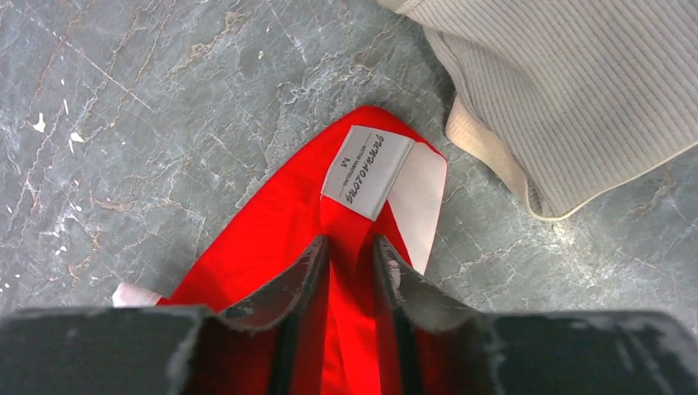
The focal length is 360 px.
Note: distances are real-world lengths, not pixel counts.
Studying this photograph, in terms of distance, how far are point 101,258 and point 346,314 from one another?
6.54 inches

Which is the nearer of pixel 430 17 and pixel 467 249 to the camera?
pixel 430 17

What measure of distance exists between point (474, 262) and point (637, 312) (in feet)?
0.46

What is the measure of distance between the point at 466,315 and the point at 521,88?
3.07 inches

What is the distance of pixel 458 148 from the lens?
0.523 ft

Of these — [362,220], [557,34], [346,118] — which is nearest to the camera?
[557,34]

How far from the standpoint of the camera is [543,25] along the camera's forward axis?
103 mm

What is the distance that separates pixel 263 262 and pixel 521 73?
0.14 metres

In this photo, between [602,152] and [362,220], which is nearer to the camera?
[602,152]

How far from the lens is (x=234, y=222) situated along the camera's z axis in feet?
0.62

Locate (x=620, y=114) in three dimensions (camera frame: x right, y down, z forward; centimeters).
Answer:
(7.6, -2.4, 10.1)

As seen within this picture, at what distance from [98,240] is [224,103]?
0.12m

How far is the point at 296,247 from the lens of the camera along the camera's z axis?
17.9 cm

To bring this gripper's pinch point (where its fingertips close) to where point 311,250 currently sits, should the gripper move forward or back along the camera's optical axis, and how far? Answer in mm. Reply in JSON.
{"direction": "back", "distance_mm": 27}

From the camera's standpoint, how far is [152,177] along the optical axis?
0.20 metres

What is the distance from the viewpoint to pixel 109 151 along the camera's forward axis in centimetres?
19.8

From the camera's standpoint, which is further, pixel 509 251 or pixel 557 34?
pixel 509 251

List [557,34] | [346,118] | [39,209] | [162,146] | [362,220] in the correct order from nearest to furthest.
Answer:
[557,34], [362,220], [346,118], [162,146], [39,209]

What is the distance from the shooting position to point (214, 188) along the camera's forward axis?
0.619ft

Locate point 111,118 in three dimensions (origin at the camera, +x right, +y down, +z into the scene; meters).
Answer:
(-0.133, -0.044, 0.193)

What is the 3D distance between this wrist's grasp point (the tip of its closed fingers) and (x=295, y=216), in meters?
0.04

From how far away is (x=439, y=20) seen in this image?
116 mm

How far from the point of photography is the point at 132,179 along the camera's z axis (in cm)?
19.9

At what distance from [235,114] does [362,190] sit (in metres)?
0.09

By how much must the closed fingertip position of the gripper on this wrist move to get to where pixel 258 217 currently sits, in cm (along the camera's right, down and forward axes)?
(-4.7, -0.9, 3.3)

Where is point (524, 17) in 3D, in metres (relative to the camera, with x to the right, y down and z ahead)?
(0.050, -0.054, 0.105)

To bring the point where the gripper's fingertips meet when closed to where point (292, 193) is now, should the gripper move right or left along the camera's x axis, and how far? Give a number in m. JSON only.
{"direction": "left", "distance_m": 0.028}
